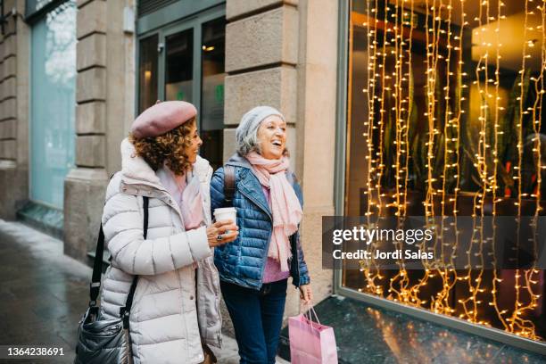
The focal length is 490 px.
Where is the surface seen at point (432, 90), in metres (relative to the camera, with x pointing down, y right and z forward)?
(-0.86, 1.49, 4.59)

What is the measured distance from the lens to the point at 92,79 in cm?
739

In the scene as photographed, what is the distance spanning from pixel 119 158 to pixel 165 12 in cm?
227

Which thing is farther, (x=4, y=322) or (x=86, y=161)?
(x=86, y=161)

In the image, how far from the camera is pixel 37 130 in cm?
1115

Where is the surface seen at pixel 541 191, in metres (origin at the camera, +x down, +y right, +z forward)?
(0.08, 2.16, 3.96)

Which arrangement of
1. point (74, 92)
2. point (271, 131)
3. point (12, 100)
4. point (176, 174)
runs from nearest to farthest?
point (176, 174), point (271, 131), point (74, 92), point (12, 100)

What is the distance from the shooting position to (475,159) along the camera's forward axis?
4.34m

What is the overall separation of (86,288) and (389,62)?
178 inches

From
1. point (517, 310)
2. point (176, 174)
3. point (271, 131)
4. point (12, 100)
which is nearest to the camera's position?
point (176, 174)

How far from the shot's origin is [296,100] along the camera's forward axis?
14.8 feet

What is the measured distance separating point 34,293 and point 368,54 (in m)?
4.72

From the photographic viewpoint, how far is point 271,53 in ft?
14.7

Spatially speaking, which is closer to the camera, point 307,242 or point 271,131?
point 271,131

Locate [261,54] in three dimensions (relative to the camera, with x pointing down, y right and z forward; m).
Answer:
(-1.20, -0.10, 4.61)

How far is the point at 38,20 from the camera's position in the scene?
10.9 m

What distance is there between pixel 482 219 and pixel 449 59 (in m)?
1.46

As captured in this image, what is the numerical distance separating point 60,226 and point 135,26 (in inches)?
165

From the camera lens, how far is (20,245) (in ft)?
28.7

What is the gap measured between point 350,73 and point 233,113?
1222 millimetres

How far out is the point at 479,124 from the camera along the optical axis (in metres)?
4.30

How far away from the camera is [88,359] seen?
2.16 metres

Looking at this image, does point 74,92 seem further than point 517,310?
Yes
